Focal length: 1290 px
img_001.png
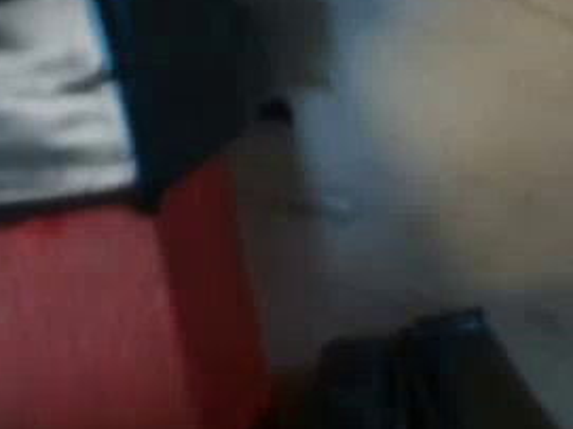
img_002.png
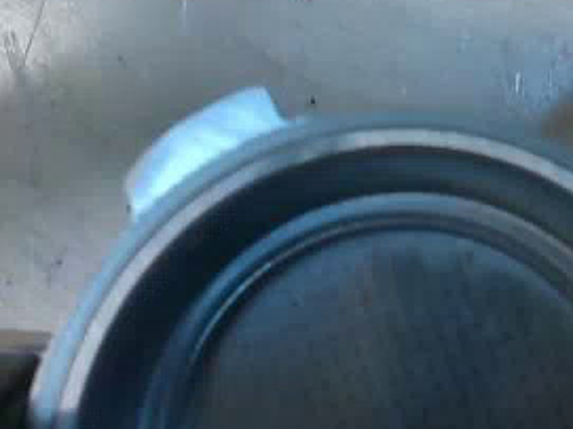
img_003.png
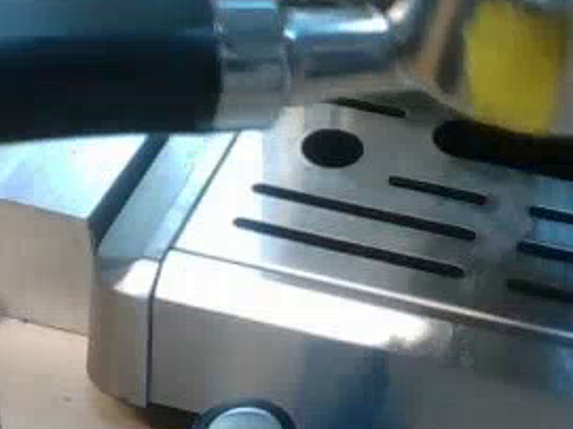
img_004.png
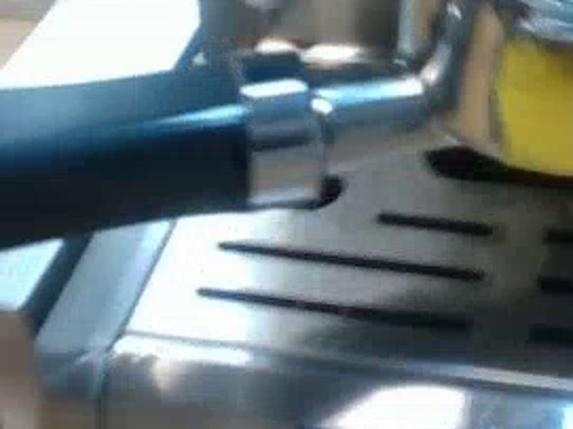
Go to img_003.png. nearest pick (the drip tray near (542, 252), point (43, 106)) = point (43, 106)
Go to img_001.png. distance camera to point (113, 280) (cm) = 10
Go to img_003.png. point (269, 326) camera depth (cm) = 34
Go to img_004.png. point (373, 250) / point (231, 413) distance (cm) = 5
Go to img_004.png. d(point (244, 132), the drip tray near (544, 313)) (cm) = 11
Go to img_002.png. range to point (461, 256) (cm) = 11
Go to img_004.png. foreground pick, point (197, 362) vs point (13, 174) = point (13, 174)
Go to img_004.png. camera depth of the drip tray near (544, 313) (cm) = 29
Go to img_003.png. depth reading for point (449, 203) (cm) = 37
